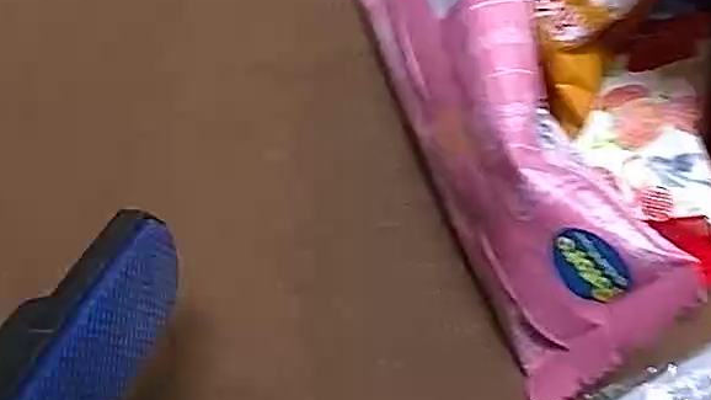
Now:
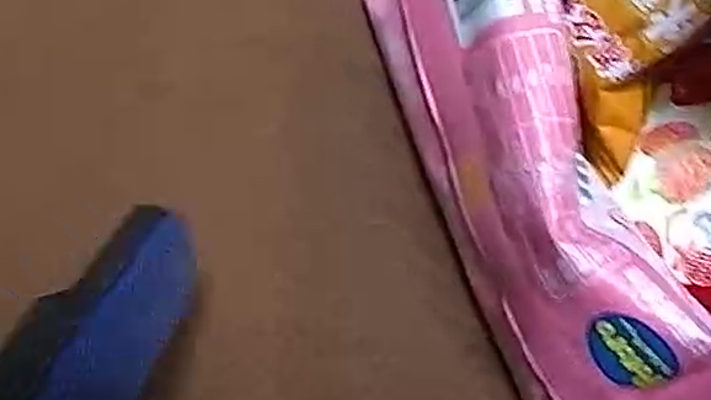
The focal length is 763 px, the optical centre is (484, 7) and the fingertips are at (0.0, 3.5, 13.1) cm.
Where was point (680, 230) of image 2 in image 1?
[635, 173]
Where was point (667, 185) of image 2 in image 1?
[622, 135]
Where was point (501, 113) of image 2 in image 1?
[472, 69]
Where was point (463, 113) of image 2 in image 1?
[442, 77]
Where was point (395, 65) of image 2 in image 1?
[384, 45]
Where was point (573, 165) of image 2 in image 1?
[536, 111]
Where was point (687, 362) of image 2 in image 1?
[637, 271]
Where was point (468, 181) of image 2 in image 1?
[448, 136]
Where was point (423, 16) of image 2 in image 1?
[406, 0]
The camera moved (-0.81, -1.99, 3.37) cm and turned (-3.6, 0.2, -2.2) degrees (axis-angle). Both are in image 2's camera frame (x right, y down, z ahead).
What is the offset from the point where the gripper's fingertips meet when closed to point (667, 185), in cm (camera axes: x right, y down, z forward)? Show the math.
Same point in image 1: (622, 135)
Lens distortion: small
Corrected for the turn = (622, 135) rotated by (3.6, -0.2, 2.2) degrees = (614, 91)
Parallax in y = 91 - 185 = -94 px
Pixels from centre = 91 - 7 = 84 px
Depth = (focal length · move down - pixels from centre · move ahead) / parallax = (763 · (-1.99) - 84 · 3.37) / (-94) = (-1518.37 - 283.08) / (-94) = -1801.45 / (-94) = 19.2 cm
Right of the camera ≈ 4.8 cm
Down from the camera ≈ 4.6 cm
From the fingertips = (right, down, depth) - fingertips = (4.8, 4.6, 19.2) - (0.0, 3.5, 13.1) = (4.8, 1.1, 6.1) cm
Would closing now pinch that exact spot? no
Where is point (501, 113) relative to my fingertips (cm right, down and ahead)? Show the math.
Same point in image 1: (472, 69)
Lens distortion: small
Corrected for the turn = (472, 69) rotated by (3.6, -0.2, 2.2) degrees = (468, 20)
Parallax in y = 20 - 113 = -93 px
Pixels from centre = 20 - 7 = 13 px
Depth = (focal length · move down - pixels from centre · move ahead) / parallax = (763 · (-1.99) - 13 · 3.37) / (-93) = (-1518.37 - 43.81) / (-93) = -1562.18 / (-93) = 16.8 cm
Right of the camera = (x - centre x) · depth / focal length = (501 - 484) · 16.8 / 763 = 0.4 cm
Down from the camera = (y - centre y) · depth / focal length = (113 - 7) · 16.8 / 763 = 2.3 cm
From the fingertips = (right, down, depth) - fingertips = (0.4, 2.3, 16.8) - (0.0, 3.5, 13.1) = (0.4, -1.2, 3.7) cm
Would closing now pinch that exact spot? no
